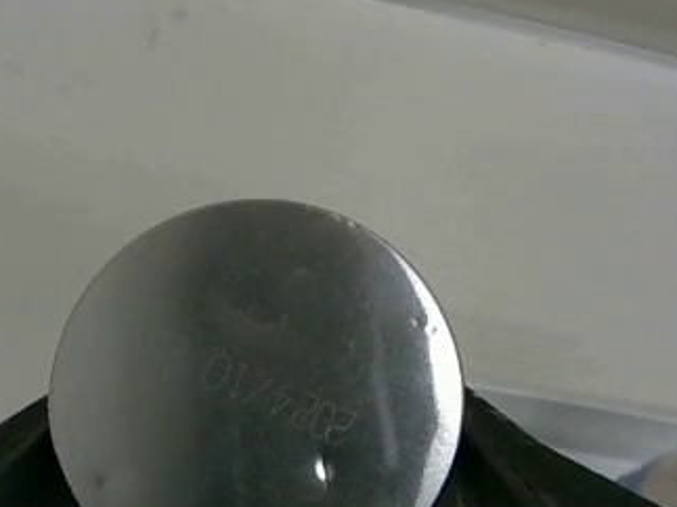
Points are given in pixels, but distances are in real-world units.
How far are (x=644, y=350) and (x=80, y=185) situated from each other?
0.29 meters

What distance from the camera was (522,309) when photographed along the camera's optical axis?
0.41 meters

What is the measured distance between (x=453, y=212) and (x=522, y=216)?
0.123 ft

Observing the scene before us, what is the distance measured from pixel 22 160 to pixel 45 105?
0.116 feet

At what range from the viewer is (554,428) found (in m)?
0.36

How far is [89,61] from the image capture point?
1.426ft

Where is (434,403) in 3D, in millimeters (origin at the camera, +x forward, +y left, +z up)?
(110, -13, -20)

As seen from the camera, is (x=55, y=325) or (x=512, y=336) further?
(x=512, y=336)

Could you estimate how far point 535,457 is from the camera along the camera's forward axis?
0.10 meters

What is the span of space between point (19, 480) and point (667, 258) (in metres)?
0.40

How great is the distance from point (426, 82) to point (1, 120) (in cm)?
23.0

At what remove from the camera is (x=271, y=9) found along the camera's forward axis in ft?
1.57

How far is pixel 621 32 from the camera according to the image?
530mm

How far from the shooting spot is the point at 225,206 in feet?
0.39

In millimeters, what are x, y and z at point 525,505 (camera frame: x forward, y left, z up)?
(87, -20, -27)

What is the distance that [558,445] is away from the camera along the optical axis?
370 mm

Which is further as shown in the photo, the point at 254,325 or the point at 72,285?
the point at 72,285

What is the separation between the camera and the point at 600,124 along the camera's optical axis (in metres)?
0.48

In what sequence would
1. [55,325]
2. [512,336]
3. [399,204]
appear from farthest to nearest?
[399,204]
[512,336]
[55,325]

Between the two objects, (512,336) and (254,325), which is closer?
(254,325)

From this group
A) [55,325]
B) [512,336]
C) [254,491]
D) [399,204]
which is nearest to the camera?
[254,491]

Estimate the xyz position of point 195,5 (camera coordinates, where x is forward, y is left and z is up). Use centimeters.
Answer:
(46.9, 8.1, 14.0)
